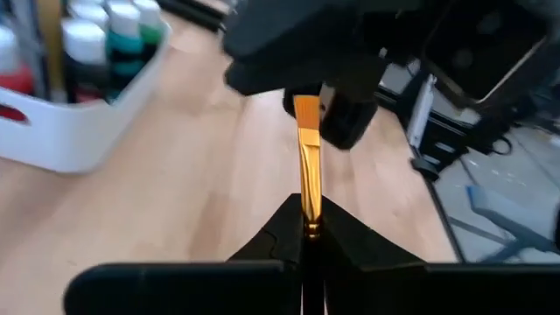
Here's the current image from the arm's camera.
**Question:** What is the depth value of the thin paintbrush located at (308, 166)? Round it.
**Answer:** 9cm

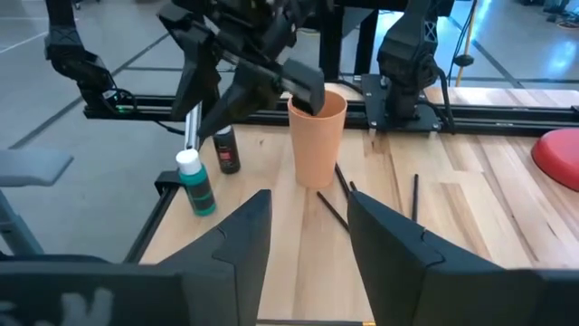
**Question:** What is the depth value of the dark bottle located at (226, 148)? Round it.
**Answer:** 44cm

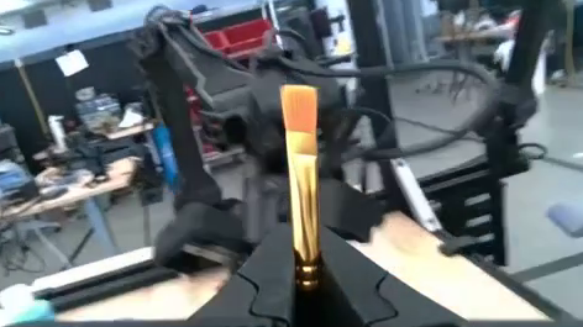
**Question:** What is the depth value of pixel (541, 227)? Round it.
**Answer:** 215cm

